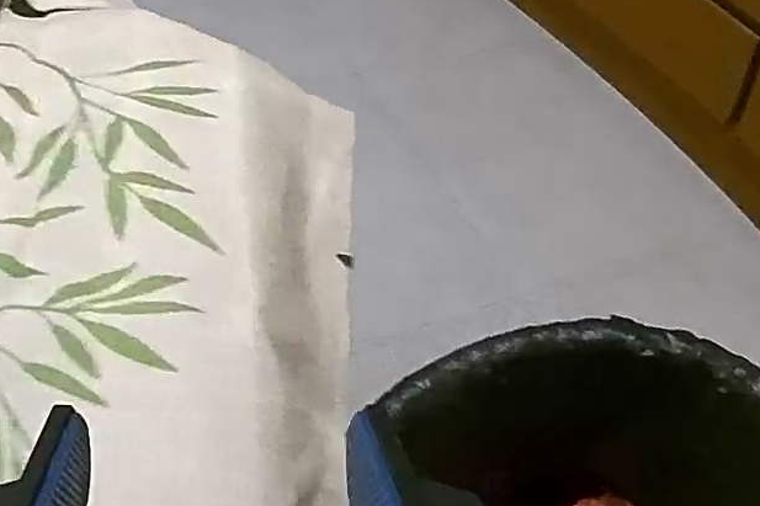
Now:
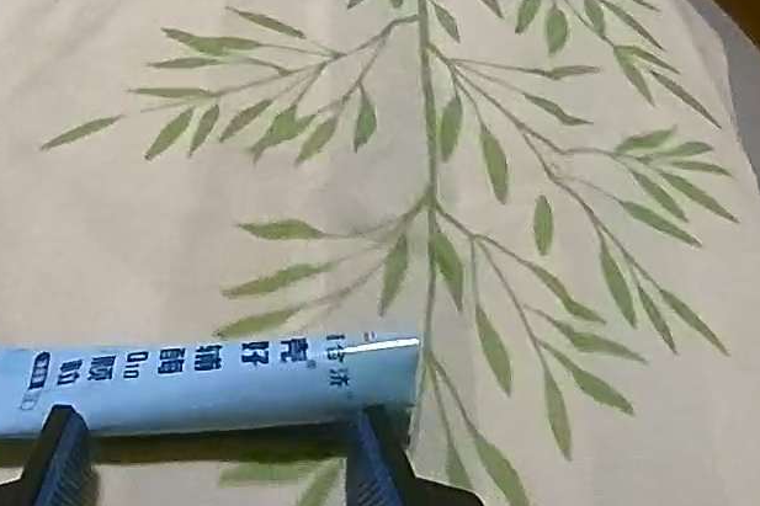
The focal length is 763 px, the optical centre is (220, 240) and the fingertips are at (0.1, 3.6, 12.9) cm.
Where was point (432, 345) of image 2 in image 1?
out of view
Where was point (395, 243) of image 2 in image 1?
out of view
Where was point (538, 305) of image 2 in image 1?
out of view
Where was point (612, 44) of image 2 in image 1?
[112, 174]
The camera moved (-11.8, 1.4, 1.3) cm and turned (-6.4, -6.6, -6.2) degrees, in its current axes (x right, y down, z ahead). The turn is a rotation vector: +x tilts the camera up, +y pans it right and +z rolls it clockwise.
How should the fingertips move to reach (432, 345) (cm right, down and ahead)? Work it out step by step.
In image 1: out of view, so can't triangulate
Estimated depth ≈ 14.1 cm
Right of the camera ≈ 4.1 cm
Down from the camera ≈ 2.0 cm
From the fingertips = (right, down, depth) - fingertips = (4.1, 2.0, 14.1) - (0.1, 3.6, 12.9) = (4.0, -1.6, 1.2) cm
Is that point where the fingertips would close? no
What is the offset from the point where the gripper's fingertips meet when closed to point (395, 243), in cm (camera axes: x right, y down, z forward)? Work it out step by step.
In image 1: out of view, so can't triangulate
Estimated depth ≈ 15.8 cm
Right of the camera = (x - centre x) × depth / focal length = (395 - 220) × 15.8 / 763 = 3.6 cm
Down from the camera = (y - centre y) × depth / focal length = (243 - 240) × 15.8 / 763 = 0.1 cm
From the fingertips = (right, down, depth) - fingertips = (3.6, 0.1, 15.8) - (0.1, 3.6, 12.9) = (3.5, -3.5, 2.9) cm
Is that point where the fingertips would close? no
